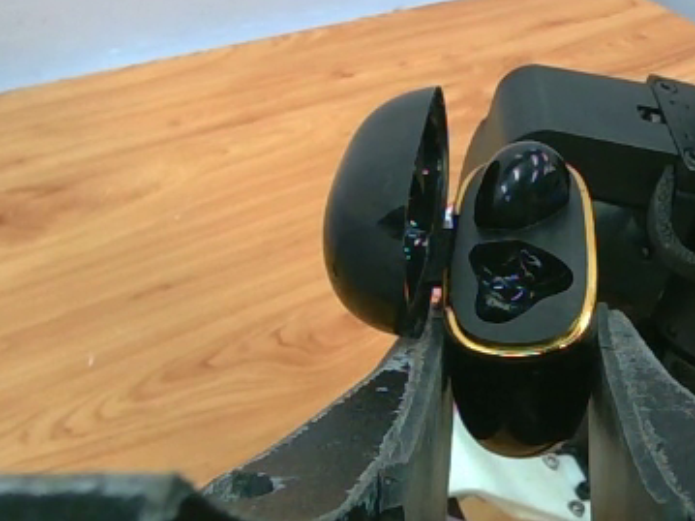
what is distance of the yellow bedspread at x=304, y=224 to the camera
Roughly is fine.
This photo doesn't show any yellow bedspread.
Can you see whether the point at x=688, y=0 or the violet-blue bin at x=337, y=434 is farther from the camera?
I don't see a violet-blue bin.
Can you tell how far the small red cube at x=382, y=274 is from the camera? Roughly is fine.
I don't see any small red cube in this image.
